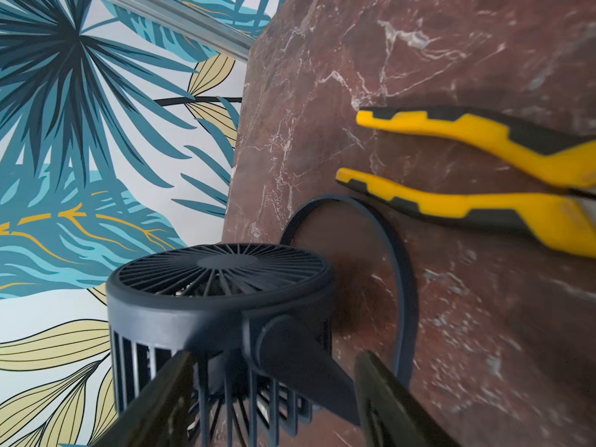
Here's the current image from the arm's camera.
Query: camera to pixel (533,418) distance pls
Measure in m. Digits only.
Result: 0.102
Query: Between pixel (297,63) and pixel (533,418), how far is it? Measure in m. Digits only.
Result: 0.310
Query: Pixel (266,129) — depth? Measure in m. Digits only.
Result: 0.331
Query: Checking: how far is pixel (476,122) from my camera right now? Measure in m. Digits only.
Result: 0.112
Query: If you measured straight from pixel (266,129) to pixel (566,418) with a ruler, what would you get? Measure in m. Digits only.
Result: 0.323
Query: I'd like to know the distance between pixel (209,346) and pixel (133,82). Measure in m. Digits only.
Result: 0.476
